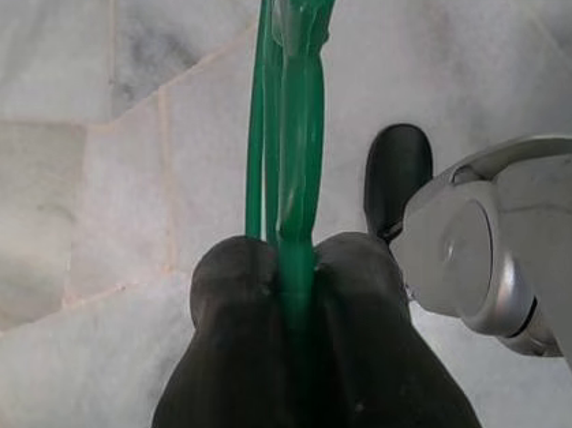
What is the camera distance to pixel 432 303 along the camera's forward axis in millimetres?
356

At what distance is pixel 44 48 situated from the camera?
61.6 centimetres

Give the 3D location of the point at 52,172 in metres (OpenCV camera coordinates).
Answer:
(-0.273, -0.049, 0.629)

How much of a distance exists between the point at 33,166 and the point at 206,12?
0.876 feet

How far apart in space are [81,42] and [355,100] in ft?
1.029

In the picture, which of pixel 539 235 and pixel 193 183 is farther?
pixel 193 183

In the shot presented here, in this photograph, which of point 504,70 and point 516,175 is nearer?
point 516,175

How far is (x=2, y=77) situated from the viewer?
621mm

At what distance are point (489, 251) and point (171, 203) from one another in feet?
1.409

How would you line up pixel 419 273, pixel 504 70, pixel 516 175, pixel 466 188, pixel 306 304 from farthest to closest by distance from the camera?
pixel 504 70
pixel 419 273
pixel 466 188
pixel 516 175
pixel 306 304

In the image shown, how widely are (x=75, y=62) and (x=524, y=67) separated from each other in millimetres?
491

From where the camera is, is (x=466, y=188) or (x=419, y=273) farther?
(x=419, y=273)

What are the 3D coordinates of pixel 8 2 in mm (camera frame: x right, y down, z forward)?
(-314, -241, 613)

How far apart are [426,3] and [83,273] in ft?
1.610

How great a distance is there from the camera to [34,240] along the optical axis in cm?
64.1

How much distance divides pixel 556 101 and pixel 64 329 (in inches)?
24.45

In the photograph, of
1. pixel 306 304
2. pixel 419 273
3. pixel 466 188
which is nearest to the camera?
pixel 306 304

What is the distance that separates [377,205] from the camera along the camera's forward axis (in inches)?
23.32

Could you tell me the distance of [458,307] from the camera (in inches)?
11.96

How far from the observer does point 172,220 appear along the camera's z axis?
2.075 feet

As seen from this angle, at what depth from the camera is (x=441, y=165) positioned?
2.040 ft

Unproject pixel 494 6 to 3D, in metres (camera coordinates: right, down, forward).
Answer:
(0.218, -0.218, 0.604)

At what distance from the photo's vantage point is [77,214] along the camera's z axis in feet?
2.082
